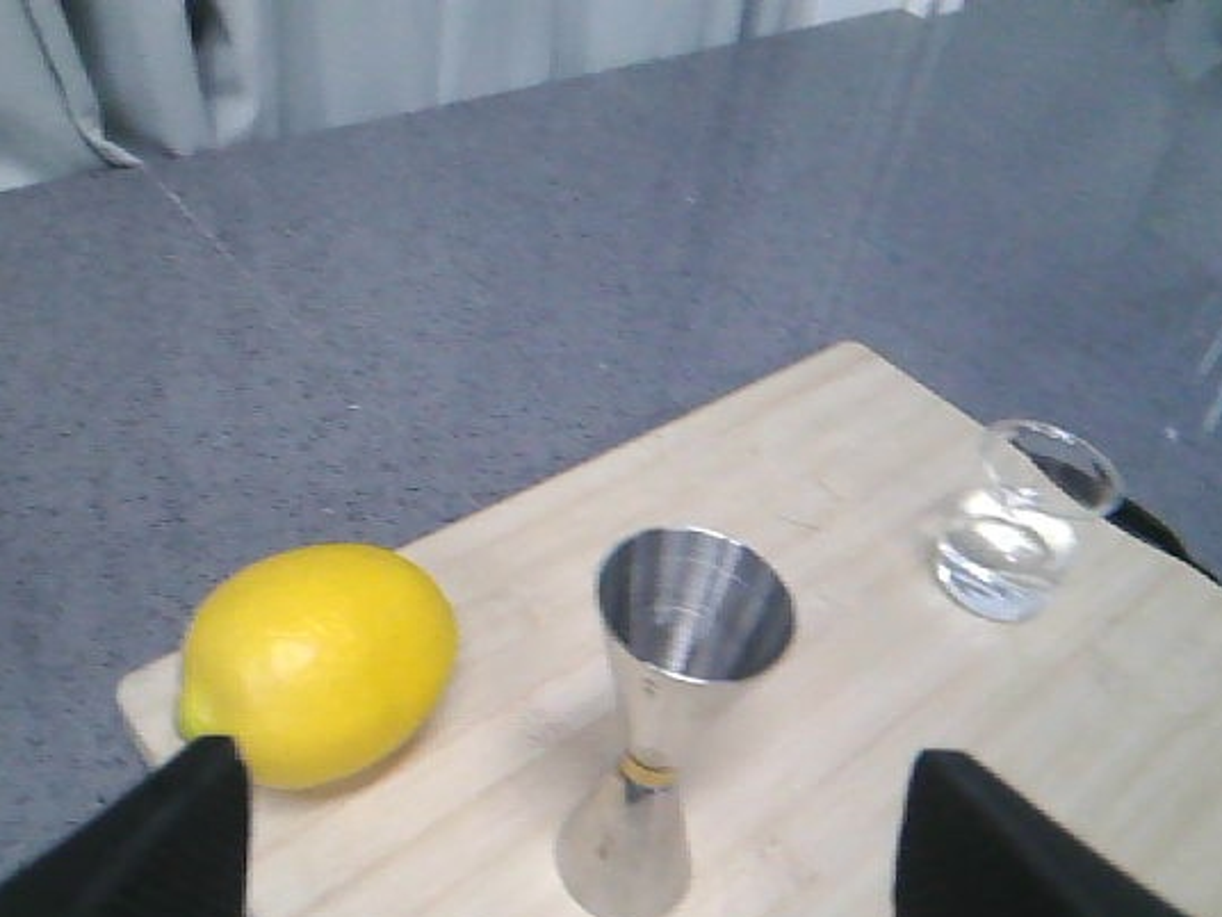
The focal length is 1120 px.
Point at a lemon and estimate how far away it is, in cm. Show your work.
Position in the image: (320, 651)
Edges: (211, 594), (418, 724)
Apparent span = sqrt((418 - 211)^2 + (724 - 594)^2) = 244 px
Actual span ≈ 6.8 cm
Depth = focal length * actual span / apparent span = 1120 * 6.8 / 244 = 31.2 cm
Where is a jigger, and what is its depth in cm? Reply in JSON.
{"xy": [696, 610], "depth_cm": 27.4}
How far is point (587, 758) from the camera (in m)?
0.36
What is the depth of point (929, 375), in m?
0.58
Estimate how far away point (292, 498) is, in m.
0.45
